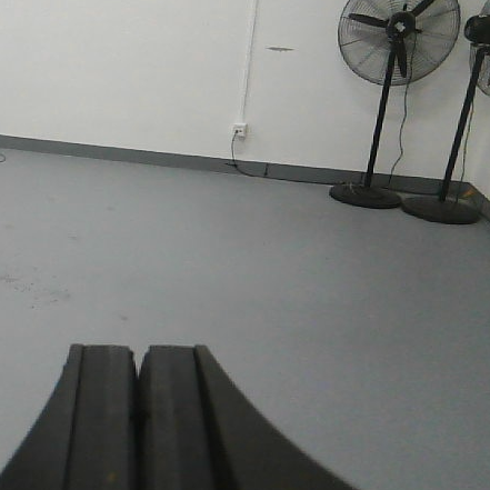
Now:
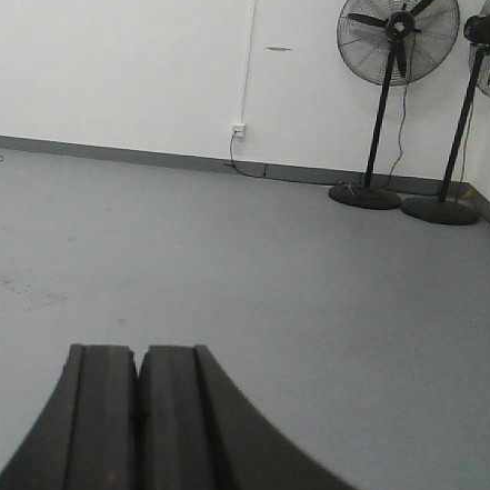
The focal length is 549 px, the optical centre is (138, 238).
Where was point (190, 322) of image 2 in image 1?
[192, 320]
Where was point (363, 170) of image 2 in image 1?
[364, 170]
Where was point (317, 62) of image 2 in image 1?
[318, 62]
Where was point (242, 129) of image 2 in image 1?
[244, 129]
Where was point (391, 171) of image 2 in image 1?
[392, 171]
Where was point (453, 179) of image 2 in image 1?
[454, 179]
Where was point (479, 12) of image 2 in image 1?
[479, 13]
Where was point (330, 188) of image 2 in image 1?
[331, 187]
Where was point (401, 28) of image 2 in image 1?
[402, 28]
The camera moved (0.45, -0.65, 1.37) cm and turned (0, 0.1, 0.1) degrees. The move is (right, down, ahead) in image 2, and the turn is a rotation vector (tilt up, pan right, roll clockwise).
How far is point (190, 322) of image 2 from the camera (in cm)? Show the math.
Match in image 1: (192, 320)
Lens distortion: small
Without the rotation = (192, 320) rotated by (0, -0.1, -0.1) degrees = (191, 320)
Parallax in y = 320 - 322 = -2 px, too small to triangulate
Depth ~ 190.6 cm
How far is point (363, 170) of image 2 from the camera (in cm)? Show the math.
Match in image 1: (364, 170)
Lens distortion: small
Without the rotation = (364, 170) rotated by (0, -0.1, -0.1) degrees = (363, 170)
Parallax in x = 363 - 363 = 0 px, too small to triangulate
Depth ~ 344.5 cm
